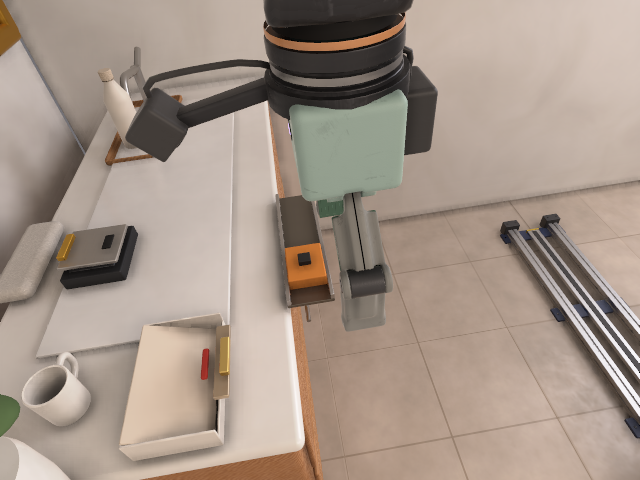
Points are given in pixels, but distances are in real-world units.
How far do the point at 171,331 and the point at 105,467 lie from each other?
0.681 ft

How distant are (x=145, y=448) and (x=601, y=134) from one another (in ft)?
7.317

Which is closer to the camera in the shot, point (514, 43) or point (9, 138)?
point (9, 138)

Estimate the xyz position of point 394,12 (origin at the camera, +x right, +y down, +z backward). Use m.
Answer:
(0.028, -0.086, -0.154)

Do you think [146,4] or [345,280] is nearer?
[345,280]

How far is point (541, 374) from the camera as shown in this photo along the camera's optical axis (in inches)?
57.90

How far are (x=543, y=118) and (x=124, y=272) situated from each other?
1.821 meters

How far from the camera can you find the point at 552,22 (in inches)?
60.51

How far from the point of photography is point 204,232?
35.62 inches

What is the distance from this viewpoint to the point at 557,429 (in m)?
1.335

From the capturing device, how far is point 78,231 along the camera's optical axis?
870 millimetres

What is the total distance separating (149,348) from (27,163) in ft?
3.184

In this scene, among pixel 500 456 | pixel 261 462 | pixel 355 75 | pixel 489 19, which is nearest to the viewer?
pixel 355 75

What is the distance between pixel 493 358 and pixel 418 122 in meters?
1.538

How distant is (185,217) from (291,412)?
53.1cm

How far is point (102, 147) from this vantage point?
4.035ft

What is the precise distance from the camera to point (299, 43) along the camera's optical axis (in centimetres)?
16.2

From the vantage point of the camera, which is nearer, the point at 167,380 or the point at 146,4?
the point at 167,380

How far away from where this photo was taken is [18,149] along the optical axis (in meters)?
1.233

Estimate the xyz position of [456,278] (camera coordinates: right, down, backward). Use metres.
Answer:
(0.606, 0.171, -1.813)

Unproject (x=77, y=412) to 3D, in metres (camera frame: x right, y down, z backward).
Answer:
(-0.368, 0.262, -0.620)

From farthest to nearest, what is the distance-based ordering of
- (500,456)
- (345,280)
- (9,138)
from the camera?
(500,456)
(9,138)
(345,280)

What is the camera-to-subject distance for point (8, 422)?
0.412m
